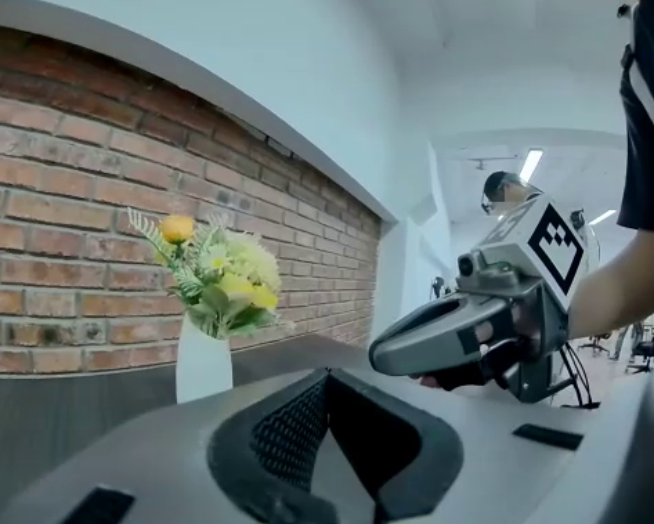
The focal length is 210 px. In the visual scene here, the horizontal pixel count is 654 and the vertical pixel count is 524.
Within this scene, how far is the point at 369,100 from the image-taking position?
99.7cm

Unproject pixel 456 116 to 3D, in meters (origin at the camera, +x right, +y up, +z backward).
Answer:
(0.977, 1.112, -1.254)

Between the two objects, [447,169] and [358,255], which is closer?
[358,255]

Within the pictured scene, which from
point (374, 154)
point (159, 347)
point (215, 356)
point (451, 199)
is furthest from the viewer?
point (451, 199)

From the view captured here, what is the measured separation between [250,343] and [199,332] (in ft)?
1.510

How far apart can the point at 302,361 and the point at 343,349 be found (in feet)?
0.637

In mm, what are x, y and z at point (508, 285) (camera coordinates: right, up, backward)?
(129, -16, -121)

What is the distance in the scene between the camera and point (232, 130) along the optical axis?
1.756 feet

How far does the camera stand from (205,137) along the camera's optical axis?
0.472 m

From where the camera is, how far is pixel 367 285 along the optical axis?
1.324m

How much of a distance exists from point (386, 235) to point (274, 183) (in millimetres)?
980

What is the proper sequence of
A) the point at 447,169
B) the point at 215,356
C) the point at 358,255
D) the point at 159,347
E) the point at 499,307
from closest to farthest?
the point at 499,307, the point at 215,356, the point at 159,347, the point at 358,255, the point at 447,169

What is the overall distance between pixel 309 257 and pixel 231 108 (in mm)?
581

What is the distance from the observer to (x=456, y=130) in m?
1.248

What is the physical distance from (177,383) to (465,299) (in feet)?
1.051

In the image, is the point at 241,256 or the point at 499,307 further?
the point at 241,256

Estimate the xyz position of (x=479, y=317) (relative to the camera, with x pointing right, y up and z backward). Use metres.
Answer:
(0.099, -0.035, -0.115)

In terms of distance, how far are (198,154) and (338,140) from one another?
50.6 cm

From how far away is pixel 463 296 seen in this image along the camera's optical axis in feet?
0.533

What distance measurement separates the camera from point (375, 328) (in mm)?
1406

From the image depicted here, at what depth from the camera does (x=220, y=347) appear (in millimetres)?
229

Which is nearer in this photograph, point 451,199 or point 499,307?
point 499,307

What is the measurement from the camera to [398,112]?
144.6 cm
